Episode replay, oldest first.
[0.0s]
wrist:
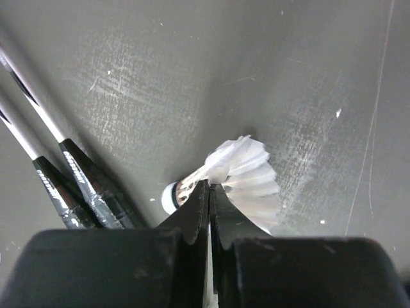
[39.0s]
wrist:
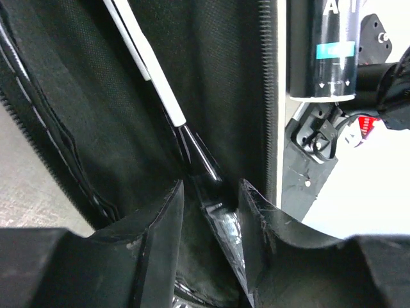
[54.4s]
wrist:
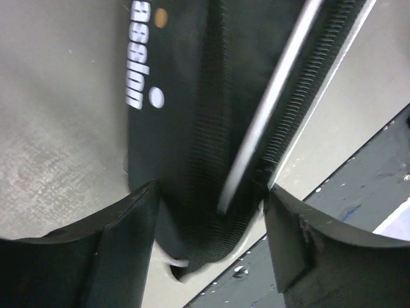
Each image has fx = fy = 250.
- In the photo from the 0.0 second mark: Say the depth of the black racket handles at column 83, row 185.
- Its depth is about 192 millimetres.
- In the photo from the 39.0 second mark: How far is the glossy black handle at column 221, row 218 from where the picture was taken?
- The depth is 153 millimetres.
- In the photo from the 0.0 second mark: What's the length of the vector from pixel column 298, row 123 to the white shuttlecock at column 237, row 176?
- Around 59 millimetres, point to point.
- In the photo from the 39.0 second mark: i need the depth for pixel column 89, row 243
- 42 millimetres from the camera.
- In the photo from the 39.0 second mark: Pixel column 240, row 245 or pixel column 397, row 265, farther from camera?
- My answer is pixel column 240, row 245.
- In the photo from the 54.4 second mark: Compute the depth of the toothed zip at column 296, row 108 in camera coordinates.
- 109 millimetres.
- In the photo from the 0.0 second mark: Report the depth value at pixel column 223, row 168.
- The depth is 179 millimetres.
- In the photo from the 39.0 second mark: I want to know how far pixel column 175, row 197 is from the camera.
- Maybe 117 millimetres.
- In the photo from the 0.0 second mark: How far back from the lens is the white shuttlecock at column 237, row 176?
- It's 180 millimetres away.
